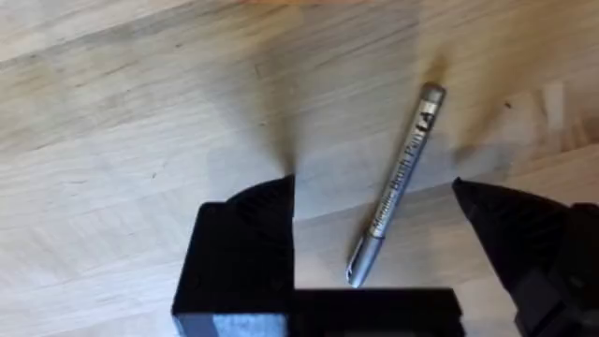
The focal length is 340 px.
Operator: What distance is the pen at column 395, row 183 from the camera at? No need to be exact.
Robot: 0.21m.
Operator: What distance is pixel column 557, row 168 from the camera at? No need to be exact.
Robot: 0.22m.
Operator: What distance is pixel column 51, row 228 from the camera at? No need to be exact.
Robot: 0.22m.
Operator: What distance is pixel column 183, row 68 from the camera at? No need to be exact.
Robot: 0.18m.
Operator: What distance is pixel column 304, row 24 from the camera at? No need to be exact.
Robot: 0.18m.
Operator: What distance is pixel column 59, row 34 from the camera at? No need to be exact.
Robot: 0.17m.
